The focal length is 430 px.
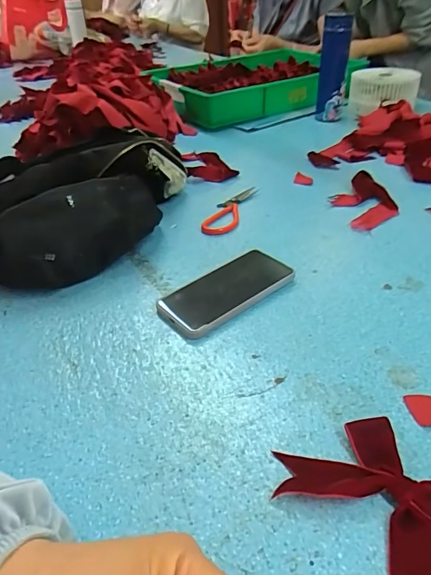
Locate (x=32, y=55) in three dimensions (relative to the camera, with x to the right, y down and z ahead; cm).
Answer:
(-74.9, -94.8, 177.6)

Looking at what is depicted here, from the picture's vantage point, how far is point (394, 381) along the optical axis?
40.0 centimetres

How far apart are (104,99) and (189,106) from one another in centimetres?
26.2

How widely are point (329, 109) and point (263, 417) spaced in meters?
0.850

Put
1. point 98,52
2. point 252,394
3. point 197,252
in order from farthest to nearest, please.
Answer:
point 98,52 > point 197,252 > point 252,394

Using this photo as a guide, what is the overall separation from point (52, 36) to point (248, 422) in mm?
1914

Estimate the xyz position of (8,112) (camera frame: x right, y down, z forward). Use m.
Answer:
(-0.539, -0.455, 1.132)

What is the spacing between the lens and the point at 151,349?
45.2 cm

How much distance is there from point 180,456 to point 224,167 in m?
0.580

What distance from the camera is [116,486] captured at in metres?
0.335

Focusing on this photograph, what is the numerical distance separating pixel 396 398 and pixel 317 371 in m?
0.074

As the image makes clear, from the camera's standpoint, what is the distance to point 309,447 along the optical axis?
0.351 metres

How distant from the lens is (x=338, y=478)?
0.319 m

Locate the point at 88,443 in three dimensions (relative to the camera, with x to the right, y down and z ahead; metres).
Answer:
(-0.108, 0.134, 0.366)

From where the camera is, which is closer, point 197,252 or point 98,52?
point 197,252

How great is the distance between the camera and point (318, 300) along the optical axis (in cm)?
50.0

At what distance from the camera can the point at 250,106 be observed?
1032mm

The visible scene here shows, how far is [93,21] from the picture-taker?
2.244 meters

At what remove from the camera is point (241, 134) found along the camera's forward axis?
38.87 inches

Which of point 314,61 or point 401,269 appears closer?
point 401,269

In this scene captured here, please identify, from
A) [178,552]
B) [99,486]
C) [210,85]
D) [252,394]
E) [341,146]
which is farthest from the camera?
[210,85]

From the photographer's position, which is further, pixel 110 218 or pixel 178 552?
pixel 110 218

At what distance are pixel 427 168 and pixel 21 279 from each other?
0.676 m
